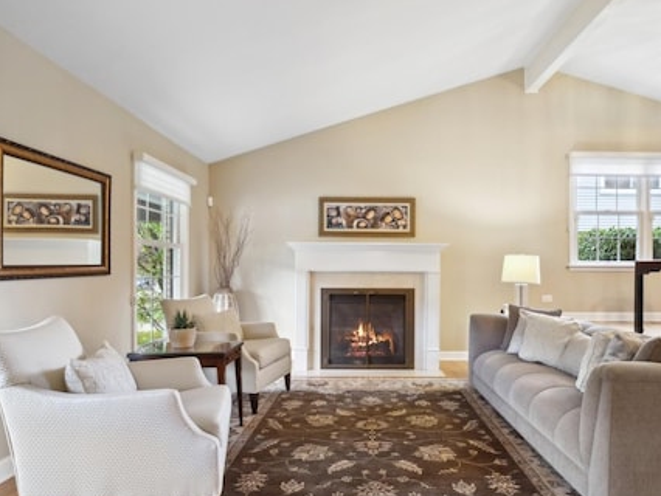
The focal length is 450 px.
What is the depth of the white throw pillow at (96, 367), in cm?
199.3
